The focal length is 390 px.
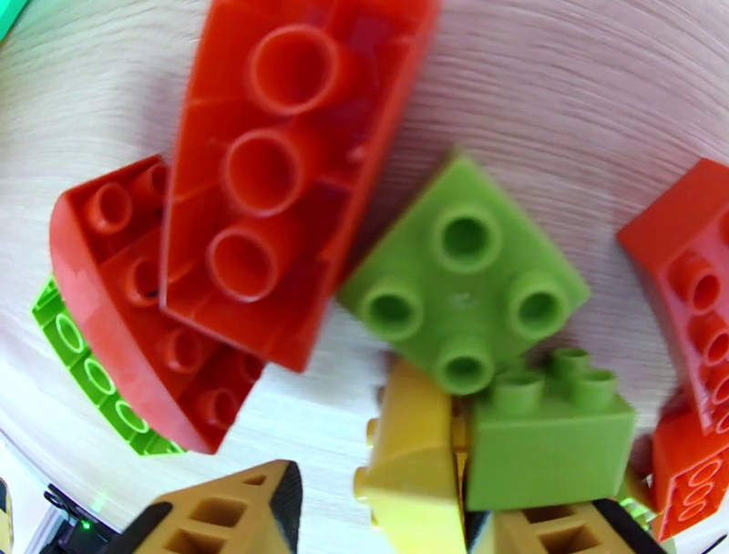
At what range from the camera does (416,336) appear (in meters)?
0.062

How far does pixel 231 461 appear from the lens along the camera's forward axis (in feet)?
0.422

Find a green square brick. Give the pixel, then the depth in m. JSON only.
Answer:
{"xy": [465, 273], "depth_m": 0.056}

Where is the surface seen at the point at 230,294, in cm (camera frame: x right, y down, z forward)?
(-2.8, 0.2, 6.9)

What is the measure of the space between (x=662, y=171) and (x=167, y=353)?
10.7 centimetres

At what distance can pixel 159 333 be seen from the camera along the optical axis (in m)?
0.066

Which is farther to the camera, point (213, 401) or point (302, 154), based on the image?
point (213, 401)

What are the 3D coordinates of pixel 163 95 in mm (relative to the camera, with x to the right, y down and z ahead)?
(-49, -44, 69)

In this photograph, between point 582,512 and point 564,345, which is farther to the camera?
point 564,345

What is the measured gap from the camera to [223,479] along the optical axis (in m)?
0.074

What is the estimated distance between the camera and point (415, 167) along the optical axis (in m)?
0.070

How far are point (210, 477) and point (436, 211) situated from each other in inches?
5.99

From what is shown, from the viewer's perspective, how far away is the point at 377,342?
90 mm

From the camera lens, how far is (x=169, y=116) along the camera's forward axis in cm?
7.1

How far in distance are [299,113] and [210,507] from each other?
7.8cm

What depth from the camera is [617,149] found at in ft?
0.198

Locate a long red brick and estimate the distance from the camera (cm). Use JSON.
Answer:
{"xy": [273, 174], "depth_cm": 5.7}

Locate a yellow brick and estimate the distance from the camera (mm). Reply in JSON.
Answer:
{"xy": [411, 465], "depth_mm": 61}

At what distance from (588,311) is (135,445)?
0.459 ft
